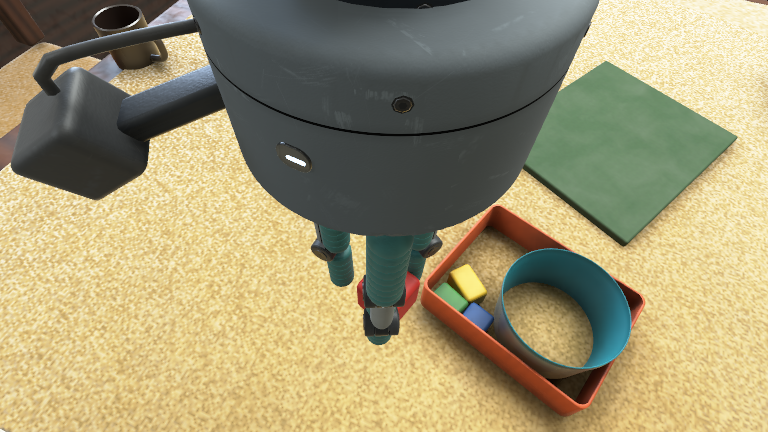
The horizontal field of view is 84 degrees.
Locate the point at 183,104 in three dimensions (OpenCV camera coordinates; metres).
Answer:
(-0.052, -0.029, 0.111)

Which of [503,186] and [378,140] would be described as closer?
[378,140]

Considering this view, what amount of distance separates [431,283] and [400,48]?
39.3cm

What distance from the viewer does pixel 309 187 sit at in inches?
4.28

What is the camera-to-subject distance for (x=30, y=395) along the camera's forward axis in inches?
15.76

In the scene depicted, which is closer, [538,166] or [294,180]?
[294,180]

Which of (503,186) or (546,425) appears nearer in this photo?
(503,186)

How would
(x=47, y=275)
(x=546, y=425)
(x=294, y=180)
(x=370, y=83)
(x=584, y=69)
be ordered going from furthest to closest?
(x=584, y=69), (x=47, y=275), (x=546, y=425), (x=294, y=180), (x=370, y=83)

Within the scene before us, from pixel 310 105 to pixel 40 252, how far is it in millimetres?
553

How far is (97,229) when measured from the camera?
1.652 ft

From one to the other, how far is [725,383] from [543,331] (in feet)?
0.583

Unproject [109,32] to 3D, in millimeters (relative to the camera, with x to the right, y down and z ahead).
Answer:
(-395, -264, 613)

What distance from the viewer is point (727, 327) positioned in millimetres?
453

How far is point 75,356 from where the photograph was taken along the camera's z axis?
0.421 meters

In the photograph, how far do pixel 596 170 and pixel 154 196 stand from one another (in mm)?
567

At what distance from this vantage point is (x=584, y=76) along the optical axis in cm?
66.8

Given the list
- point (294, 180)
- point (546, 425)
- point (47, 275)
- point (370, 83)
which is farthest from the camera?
point (47, 275)

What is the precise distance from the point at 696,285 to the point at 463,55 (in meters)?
0.537

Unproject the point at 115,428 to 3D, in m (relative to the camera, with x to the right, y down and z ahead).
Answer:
(-0.243, 0.193, 0.386)

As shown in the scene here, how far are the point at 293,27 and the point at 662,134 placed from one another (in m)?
0.667

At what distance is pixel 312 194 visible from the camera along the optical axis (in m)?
0.111

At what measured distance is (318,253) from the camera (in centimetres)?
24.7

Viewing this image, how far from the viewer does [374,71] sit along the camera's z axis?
0.076 m
